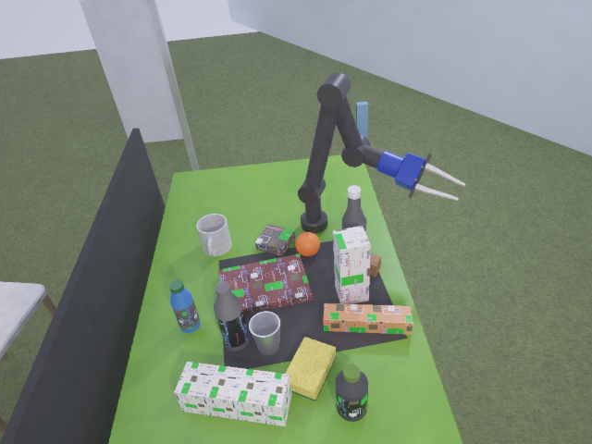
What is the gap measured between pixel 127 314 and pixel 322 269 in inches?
21.08

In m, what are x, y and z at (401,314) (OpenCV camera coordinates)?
(0.232, 0.202, 1.001)

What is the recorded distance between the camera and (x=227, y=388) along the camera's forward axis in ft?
2.831

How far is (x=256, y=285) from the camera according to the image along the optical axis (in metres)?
1.128

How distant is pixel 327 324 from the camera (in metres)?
1.014

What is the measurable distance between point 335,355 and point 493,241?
156.3 centimetres

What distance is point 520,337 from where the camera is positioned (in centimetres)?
182.0

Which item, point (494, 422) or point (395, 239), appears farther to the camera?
point (395, 239)

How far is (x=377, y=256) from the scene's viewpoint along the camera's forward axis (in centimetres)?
114.5

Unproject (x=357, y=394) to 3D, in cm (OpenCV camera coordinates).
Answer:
(11.0, 30.8, 81.5)

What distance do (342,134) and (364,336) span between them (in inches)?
18.62

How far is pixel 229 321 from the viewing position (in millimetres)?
944

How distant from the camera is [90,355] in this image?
38.96 inches

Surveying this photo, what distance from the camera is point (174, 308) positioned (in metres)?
1.009

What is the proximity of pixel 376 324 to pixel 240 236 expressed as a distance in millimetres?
492

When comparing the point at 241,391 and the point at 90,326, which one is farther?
the point at 90,326

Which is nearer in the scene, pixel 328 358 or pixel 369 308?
pixel 328 358
